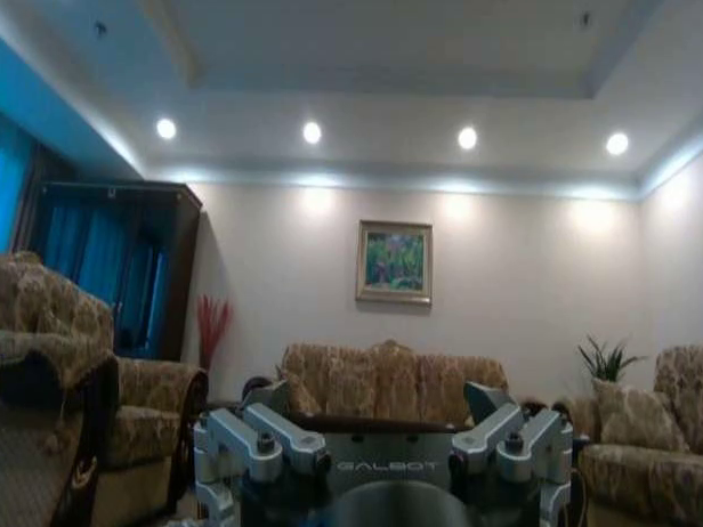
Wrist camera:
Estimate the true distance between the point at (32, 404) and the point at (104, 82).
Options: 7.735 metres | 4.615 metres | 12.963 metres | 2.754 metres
2.754 metres
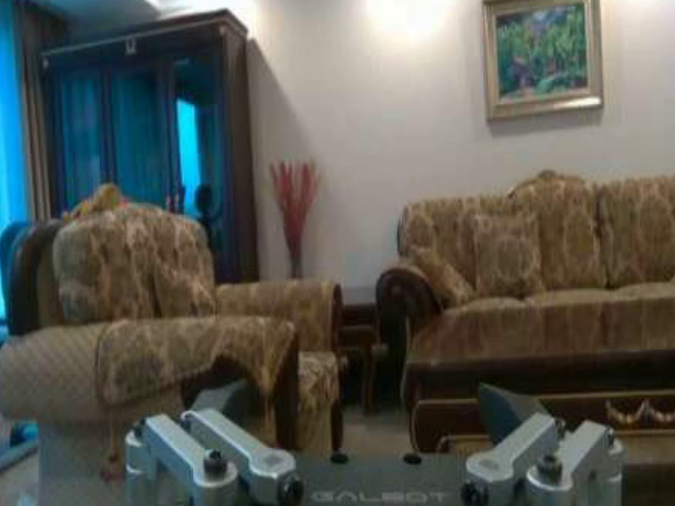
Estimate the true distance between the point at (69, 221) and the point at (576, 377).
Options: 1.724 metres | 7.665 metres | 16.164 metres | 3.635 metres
1.724 metres
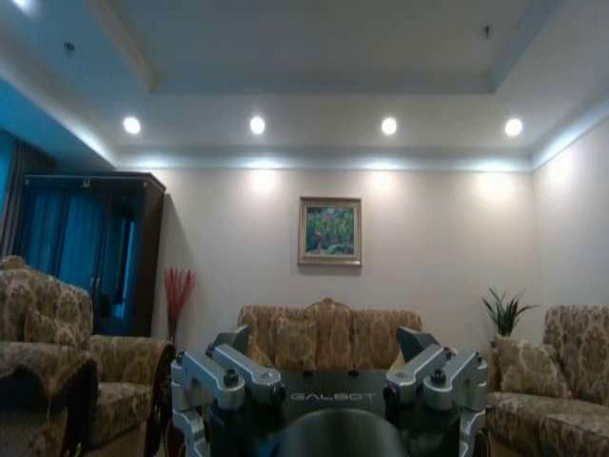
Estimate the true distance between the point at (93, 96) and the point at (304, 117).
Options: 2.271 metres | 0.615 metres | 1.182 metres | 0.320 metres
2.271 metres
